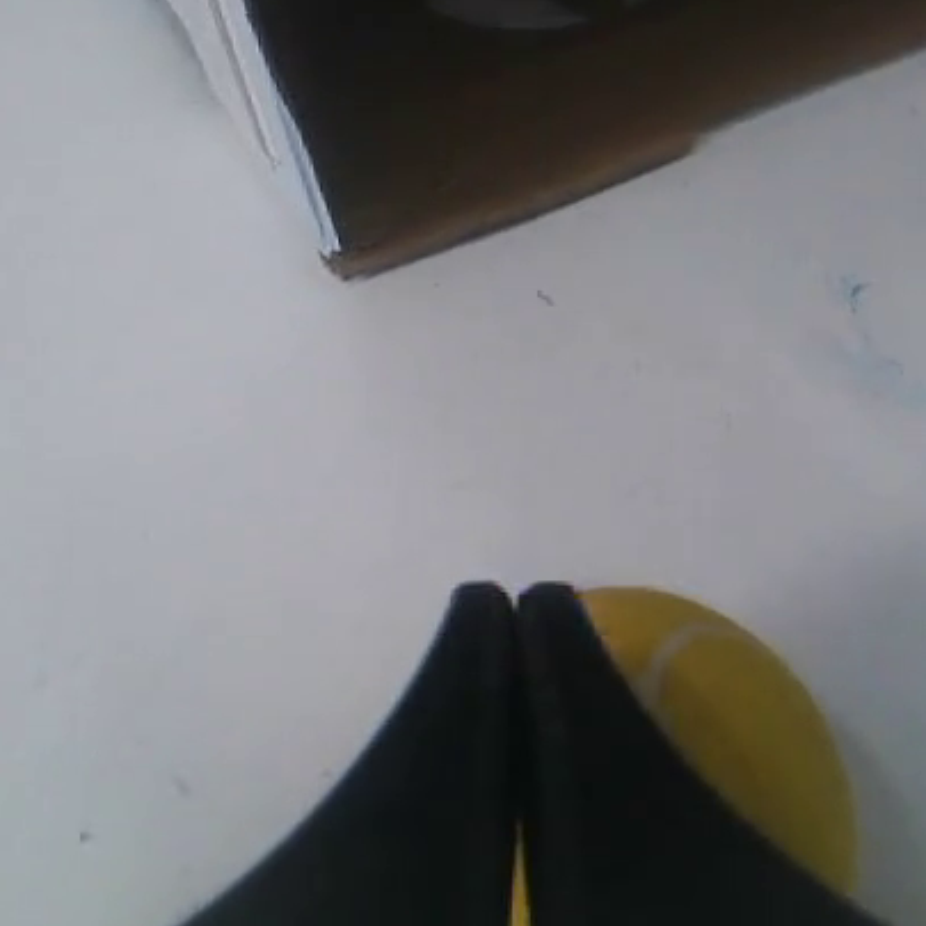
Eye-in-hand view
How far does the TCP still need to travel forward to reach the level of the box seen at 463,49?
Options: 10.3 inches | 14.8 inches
10.3 inches
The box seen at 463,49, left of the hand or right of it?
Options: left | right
left
